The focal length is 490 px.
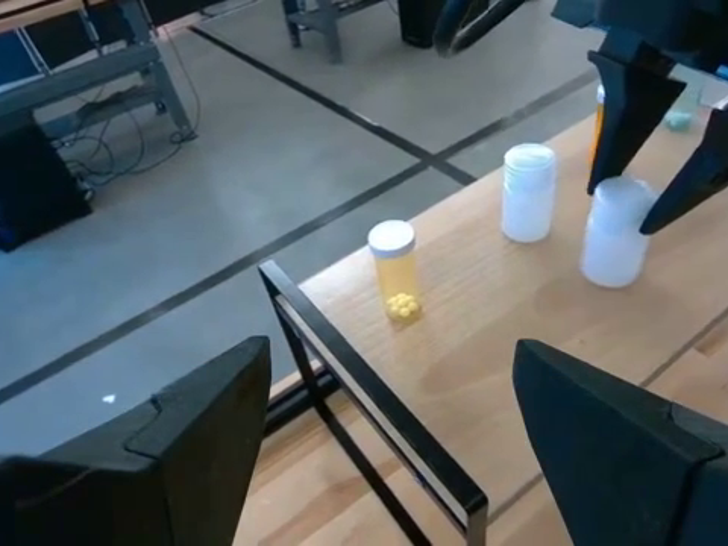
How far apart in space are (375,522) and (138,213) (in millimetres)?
2413

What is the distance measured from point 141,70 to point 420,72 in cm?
163.2

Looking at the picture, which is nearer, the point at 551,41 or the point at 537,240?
the point at 537,240

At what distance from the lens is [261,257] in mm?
2019

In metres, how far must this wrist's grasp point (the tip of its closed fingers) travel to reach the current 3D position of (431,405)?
0.17

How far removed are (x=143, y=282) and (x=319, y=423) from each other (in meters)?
1.83

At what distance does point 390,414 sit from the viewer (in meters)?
0.23

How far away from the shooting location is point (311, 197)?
7.417ft

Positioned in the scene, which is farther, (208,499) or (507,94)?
(507,94)

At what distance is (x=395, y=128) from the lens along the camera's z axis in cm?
260.0

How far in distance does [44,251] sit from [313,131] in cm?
148.7

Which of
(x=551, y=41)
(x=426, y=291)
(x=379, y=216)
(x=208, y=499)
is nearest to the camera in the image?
(x=208, y=499)

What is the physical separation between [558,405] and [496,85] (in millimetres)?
2976

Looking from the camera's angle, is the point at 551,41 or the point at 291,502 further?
the point at 551,41

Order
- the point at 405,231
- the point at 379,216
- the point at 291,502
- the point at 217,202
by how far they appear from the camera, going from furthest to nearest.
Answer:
the point at 217,202 → the point at 379,216 → the point at 291,502 → the point at 405,231

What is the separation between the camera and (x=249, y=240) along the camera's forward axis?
6.932ft

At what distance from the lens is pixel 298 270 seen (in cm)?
191.7

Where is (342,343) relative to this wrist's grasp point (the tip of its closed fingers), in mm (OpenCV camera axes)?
(-21, 18, 155)

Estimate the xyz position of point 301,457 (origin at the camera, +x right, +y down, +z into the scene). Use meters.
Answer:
(-0.054, 0.156, 0.414)

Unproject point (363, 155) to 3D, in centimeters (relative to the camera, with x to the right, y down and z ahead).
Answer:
(-0.6, -58.8, 246.4)

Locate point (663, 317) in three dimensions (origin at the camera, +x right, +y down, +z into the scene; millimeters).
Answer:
(172, 26, 282)

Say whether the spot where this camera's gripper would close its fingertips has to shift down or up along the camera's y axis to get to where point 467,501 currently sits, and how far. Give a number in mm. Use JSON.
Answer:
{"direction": "down", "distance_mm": 71}

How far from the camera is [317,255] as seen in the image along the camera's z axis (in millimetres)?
1965

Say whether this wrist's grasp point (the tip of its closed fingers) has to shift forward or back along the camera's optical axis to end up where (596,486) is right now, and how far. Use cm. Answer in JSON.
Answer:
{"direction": "back", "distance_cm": 3.2}

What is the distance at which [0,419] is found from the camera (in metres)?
1.65

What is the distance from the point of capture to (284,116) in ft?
9.62

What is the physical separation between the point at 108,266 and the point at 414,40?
7.854 feet
